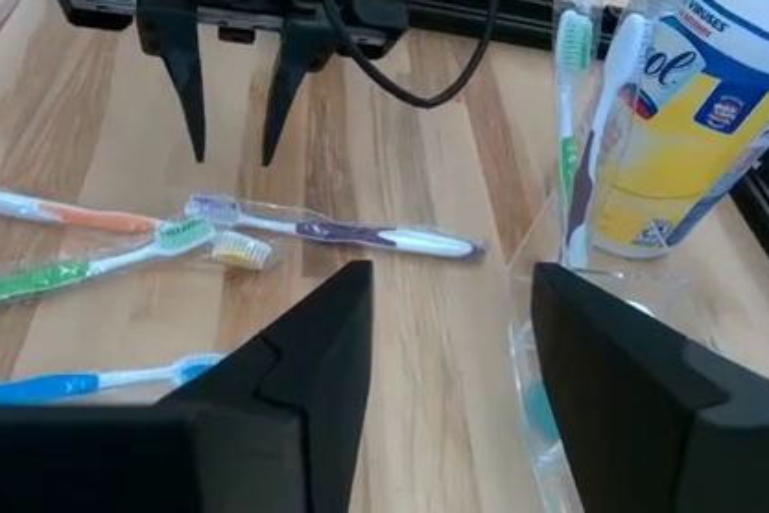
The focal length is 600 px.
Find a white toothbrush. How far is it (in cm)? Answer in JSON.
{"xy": [624, 58], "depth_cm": 26.2}
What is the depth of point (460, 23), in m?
0.57
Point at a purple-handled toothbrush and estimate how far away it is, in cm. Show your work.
Pixel: (214, 207)
Edge pixels: (189, 204), (481, 254)
Apparent span = sqrt((481 - 189)^2 + (254 - 204)^2) = 296 px
Real span: about 18.3 cm
Distance from the camera = focal length * real span / apparent span = 600 * 18.3 / 296 = 37.1 cm
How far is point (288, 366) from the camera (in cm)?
6.7
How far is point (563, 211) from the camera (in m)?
0.33
